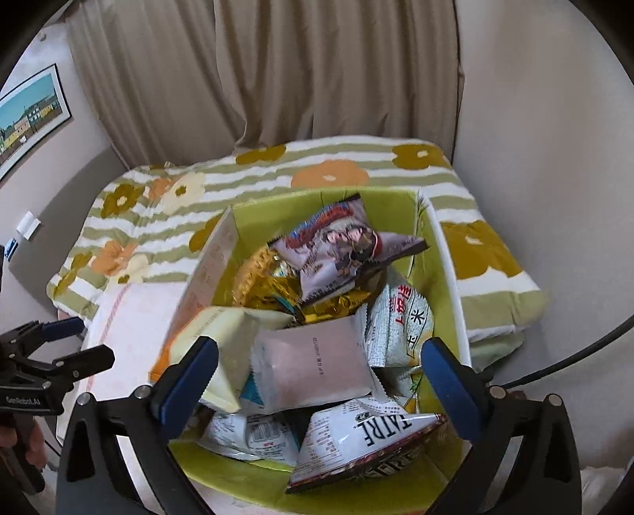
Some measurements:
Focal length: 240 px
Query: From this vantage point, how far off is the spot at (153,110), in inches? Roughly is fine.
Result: 40 inches
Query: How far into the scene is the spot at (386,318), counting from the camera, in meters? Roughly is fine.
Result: 0.18 meters
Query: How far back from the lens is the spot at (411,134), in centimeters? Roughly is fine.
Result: 111 centimeters
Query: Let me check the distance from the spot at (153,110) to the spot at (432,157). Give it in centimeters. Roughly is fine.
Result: 160 centimeters
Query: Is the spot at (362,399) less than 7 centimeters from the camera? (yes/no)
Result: no
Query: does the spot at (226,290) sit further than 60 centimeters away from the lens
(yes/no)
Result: no
